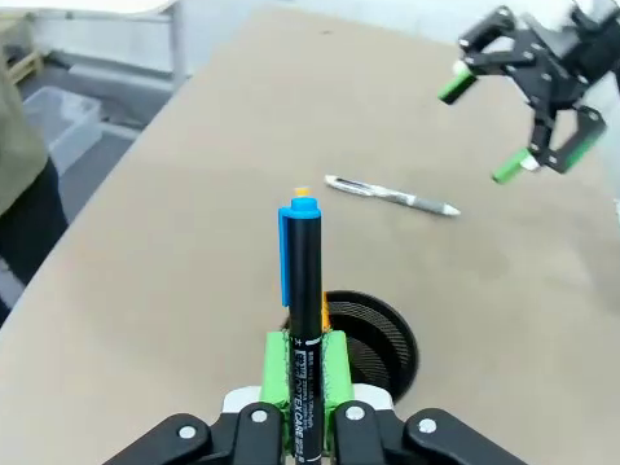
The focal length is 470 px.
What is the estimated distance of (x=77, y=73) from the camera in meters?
1.935

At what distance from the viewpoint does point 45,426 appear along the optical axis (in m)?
0.289

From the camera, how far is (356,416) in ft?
0.330

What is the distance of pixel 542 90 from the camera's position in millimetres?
320

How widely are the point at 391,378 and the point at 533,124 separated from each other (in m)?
0.217

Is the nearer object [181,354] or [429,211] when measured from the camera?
[181,354]

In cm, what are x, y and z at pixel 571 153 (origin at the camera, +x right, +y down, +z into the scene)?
(19.6, -5.9, 31.1)

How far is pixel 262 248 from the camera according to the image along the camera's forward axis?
41.9 cm

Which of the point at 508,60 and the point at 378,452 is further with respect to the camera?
the point at 508,60

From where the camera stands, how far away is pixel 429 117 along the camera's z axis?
578 mm

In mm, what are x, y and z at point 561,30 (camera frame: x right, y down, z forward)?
(175, -139, 271)

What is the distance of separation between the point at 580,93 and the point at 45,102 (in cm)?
199.5

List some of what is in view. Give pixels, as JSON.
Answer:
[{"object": "black pen", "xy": [300, 308]}]

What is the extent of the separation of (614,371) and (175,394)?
1.292 feet

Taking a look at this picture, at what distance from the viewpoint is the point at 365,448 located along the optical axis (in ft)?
0.292

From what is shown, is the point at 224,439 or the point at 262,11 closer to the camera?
the point at 224,439

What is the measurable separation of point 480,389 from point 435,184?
232mm

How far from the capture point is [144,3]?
0.735 m
